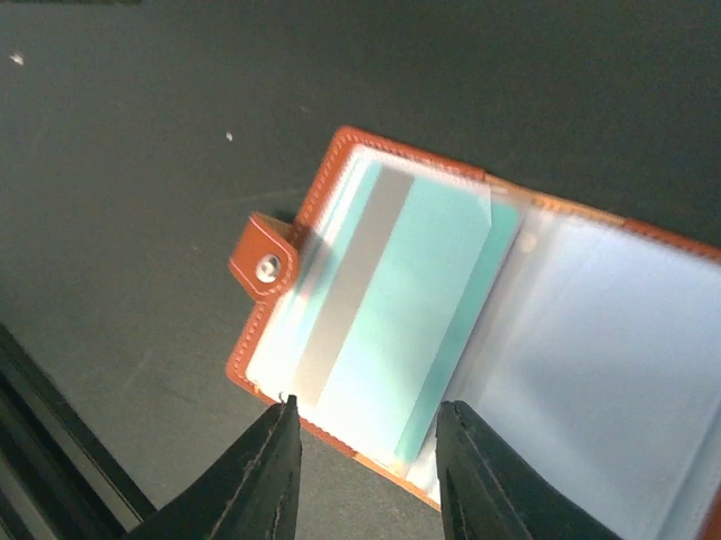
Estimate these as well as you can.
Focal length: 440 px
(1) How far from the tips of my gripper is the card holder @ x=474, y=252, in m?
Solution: About 0.070 metres.
